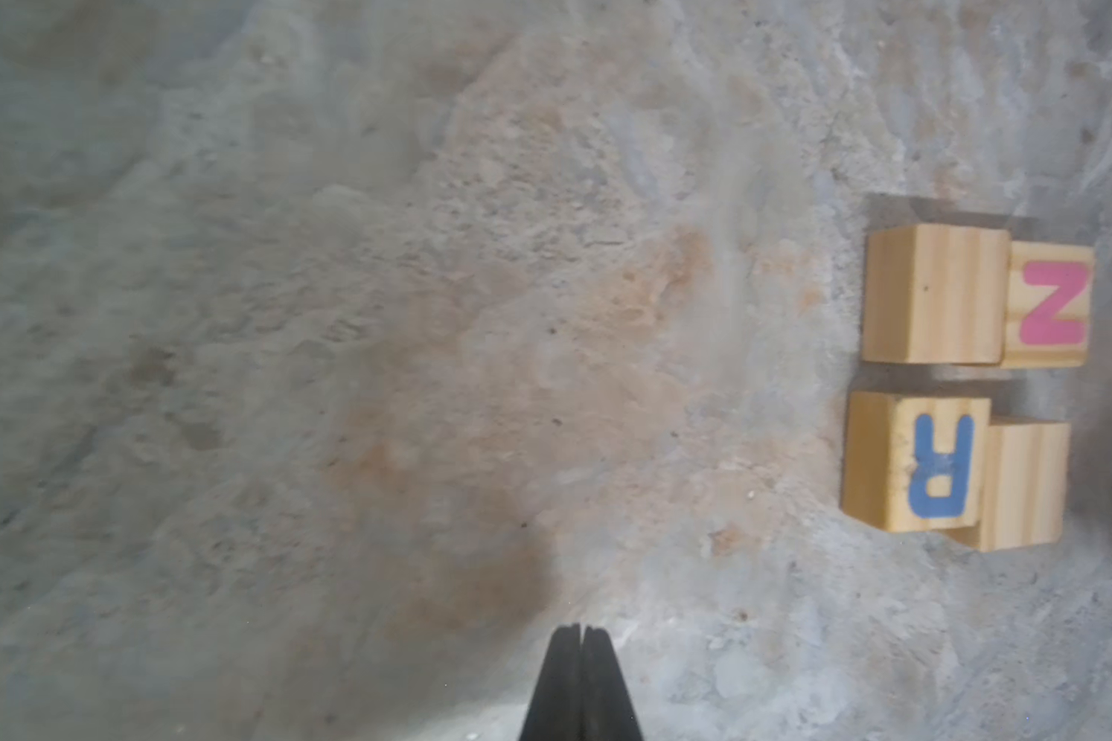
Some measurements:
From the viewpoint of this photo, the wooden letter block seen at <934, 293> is 11.7cm away.
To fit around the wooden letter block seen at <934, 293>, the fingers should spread 3.3cm.
